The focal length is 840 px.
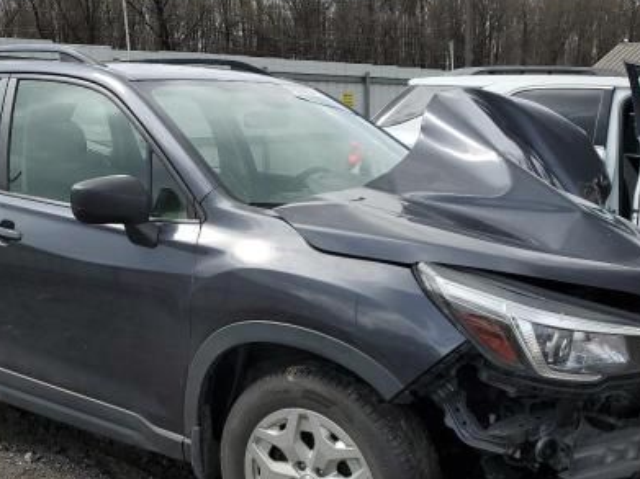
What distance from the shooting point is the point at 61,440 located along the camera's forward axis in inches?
160

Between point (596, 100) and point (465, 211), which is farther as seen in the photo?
point (596, 100)

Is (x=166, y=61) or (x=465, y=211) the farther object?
(x=166, y=61)

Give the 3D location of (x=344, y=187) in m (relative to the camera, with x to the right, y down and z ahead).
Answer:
(0.10, -0.21, 3.37)

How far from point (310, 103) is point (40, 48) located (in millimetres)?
1277

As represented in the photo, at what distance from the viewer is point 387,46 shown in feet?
253

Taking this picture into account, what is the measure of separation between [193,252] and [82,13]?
65550 millimetres

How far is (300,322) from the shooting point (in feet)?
8.67

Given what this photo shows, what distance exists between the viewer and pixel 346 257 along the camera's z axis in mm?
2647

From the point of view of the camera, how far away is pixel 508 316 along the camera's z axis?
7.91 feet

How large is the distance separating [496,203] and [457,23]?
261ft

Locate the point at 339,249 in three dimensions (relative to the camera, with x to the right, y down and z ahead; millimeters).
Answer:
(61, 32, 2657)

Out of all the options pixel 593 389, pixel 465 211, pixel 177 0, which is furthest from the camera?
pixel 177 0

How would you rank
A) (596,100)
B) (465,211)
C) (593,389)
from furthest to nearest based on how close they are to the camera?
(596,100) → (465,211) → (593,389)

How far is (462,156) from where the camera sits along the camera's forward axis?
313cm

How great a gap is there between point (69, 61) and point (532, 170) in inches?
80.3

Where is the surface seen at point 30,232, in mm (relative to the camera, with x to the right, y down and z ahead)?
(-1189, -28, 3387)

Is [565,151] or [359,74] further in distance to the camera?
[359,74]

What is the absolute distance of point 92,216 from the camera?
2908 millimetres

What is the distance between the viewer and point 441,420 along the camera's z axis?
106 inches

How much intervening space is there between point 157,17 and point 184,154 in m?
66.3

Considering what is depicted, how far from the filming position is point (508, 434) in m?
2.45

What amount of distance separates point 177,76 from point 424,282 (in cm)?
167
